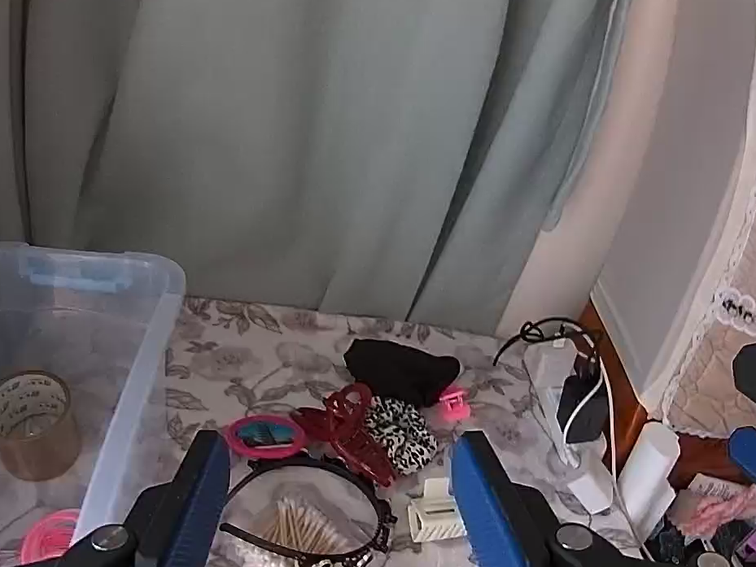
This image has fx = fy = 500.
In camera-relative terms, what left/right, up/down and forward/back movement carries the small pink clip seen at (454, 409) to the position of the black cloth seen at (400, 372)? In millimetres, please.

left by 55 mm; up by 38 mm; forward by 1 mm

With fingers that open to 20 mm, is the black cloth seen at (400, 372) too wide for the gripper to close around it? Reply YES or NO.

YES

